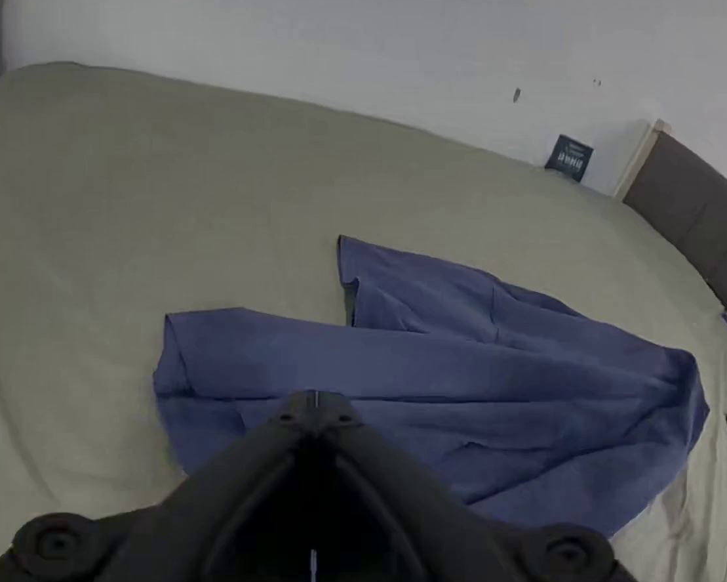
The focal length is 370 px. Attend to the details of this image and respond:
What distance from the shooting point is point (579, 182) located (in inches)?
46.69

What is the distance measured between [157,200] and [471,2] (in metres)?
0.912

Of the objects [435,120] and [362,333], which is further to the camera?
[435,120]

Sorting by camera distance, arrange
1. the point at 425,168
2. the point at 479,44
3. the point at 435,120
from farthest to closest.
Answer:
the point at 435,120 → the point at 479,44 → the point at 425,168

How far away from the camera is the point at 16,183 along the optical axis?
1.078 feet

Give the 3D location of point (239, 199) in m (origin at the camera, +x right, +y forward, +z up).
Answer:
(-0.163, 0.460, 0.119)

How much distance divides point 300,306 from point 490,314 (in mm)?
220

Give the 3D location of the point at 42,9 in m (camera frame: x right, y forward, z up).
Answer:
(-0.886, 0.550, 0.763)

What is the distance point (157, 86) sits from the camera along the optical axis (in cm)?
68.5

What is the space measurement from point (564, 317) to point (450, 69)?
0.771 m

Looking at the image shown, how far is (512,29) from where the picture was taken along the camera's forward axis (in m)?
0.807

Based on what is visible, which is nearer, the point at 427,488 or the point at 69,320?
the point at 427,488

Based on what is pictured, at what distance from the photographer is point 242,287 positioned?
356 millimetres

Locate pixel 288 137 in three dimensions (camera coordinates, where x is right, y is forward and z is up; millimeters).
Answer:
(-140, 650, 289)

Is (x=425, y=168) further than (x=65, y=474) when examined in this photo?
Yes

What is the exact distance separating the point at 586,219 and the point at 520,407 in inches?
28.19

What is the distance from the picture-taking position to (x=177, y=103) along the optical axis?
0.642m

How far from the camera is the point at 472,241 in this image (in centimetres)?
57.2

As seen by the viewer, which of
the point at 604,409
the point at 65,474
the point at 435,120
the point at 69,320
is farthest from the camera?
the point at 435,120

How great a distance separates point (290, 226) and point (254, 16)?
0.676 m

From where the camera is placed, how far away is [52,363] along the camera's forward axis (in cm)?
22.7

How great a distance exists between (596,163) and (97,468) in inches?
59.71

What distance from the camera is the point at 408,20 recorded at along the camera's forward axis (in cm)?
77.6
